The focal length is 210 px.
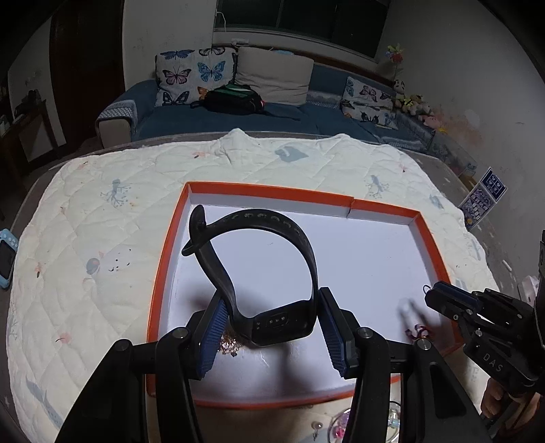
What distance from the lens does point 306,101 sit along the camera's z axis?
4.999ft

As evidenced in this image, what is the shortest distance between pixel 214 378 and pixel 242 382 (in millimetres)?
21

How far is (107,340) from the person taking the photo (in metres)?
0.119

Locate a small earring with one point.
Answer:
(318, 426)

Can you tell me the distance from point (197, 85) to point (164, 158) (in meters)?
1.366

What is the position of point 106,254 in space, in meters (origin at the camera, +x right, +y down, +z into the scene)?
(-0.171, 0.018, 0.165)

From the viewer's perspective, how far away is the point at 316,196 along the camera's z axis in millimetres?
221

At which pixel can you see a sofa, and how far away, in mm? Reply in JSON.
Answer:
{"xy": [273, 112], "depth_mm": 1232}

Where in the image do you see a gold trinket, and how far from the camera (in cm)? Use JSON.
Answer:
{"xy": [230, 344], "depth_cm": 14.3}

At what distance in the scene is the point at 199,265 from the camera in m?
0.177

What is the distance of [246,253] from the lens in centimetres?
19.3

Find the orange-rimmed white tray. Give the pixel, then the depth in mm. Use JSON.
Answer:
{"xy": [269, 193], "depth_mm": 214}

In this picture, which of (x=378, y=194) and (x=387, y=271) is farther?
(x=378, y=194)

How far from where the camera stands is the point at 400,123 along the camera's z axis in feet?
5.301

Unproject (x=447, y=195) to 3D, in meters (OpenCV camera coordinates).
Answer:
(0.427, -0.102, 0.374)

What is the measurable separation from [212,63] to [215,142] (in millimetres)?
1415

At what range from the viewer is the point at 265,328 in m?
0.128

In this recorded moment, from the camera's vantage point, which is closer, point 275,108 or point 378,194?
point 378,194

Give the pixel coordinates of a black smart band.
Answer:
[283, 322]

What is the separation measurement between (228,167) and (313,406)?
28.3 cm

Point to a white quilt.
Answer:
(85, 259)

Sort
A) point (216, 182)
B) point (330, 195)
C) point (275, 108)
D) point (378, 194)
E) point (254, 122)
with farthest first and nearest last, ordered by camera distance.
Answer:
point (275, 108) → point (254, 122) → point (378, 194) → point (330, 195) → point (216, 182)

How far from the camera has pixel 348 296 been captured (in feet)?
0.602
